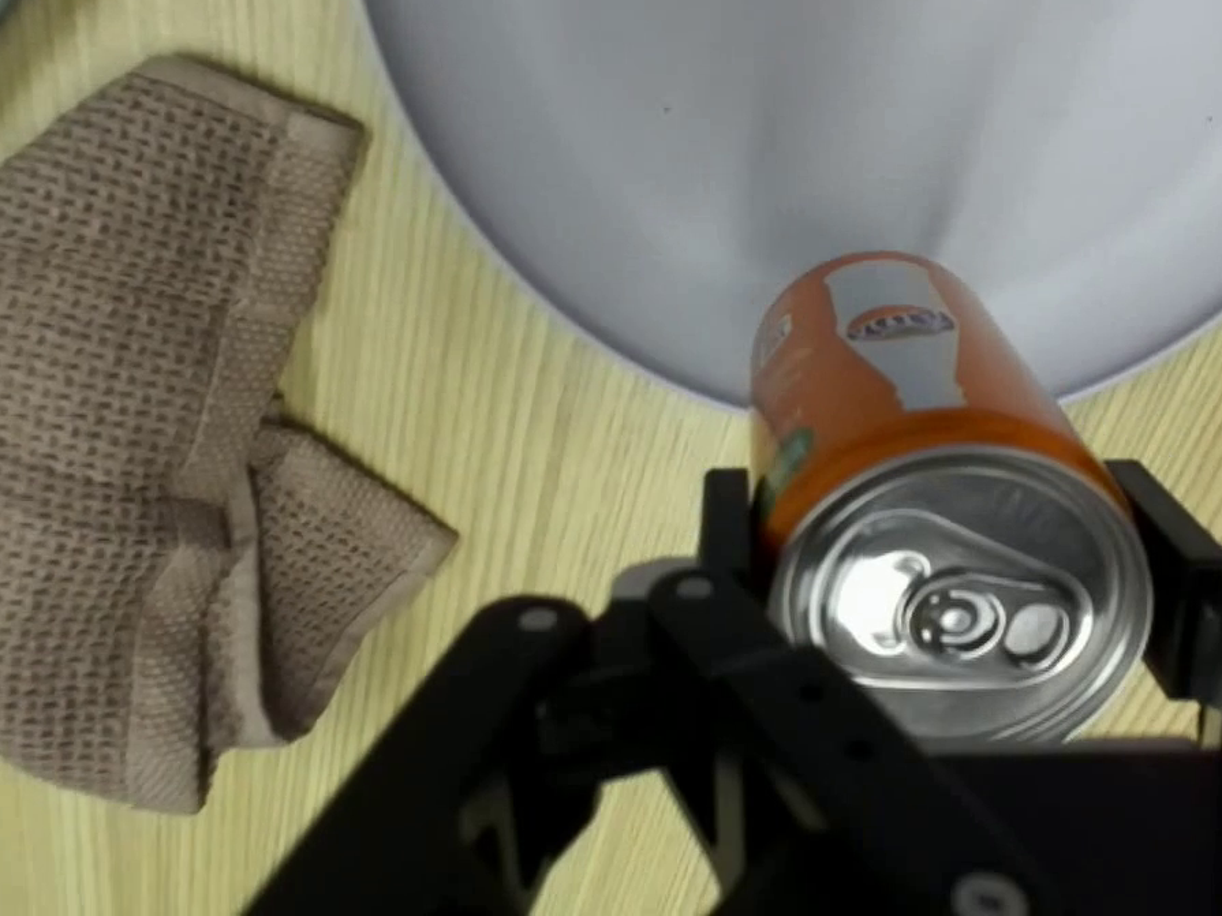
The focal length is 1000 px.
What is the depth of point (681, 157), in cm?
26.5
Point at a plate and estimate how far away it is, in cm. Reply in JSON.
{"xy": [1087, 138], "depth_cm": 26.4}
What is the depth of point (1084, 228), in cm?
27.5
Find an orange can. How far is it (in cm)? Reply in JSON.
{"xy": [937, 479], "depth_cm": 13.5}
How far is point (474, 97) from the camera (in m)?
0.25
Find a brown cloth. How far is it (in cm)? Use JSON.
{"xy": [133, 479], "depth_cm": 26.2}
